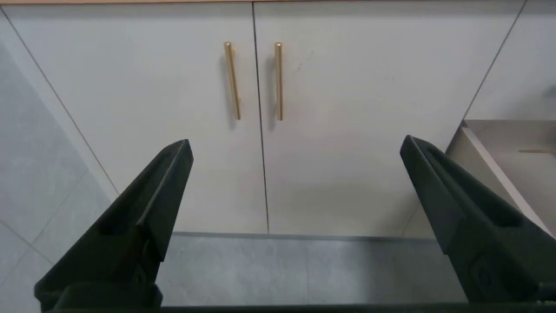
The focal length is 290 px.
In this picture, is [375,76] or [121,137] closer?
[375,76]

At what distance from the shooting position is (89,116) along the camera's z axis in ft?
1.792

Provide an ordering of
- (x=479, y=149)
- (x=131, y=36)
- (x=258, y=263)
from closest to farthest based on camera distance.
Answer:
(x=131, y=36)
(x=479, y=149)
(x=258, y=263)

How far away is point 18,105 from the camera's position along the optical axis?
48.4 cm

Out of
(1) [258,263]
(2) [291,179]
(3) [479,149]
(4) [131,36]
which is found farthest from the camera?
(1) [258,263]

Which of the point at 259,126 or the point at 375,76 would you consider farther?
the point at 259,126

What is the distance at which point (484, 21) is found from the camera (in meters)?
0.410

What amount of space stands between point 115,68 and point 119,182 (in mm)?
305

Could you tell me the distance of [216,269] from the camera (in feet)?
2.772

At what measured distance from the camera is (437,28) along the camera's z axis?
0.419 metres

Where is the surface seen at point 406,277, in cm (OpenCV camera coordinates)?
(38.2, 34.8, 82.7)

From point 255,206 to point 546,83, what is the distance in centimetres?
62.7

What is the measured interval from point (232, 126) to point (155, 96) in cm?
14.6

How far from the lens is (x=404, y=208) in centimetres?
73.4

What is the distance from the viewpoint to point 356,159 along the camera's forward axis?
0.616m

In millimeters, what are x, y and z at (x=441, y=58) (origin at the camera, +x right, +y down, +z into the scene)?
(266, -160, 452)

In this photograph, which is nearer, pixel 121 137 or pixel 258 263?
pixel 121 137

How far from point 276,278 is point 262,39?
2.166ft

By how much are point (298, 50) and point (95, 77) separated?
34.8cm

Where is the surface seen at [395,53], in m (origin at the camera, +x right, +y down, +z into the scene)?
(0.189, -0.166, 0.447)

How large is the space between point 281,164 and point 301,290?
40.5 cm

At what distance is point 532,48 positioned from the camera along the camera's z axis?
44.0 cm

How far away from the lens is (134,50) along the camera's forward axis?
1.483 feet
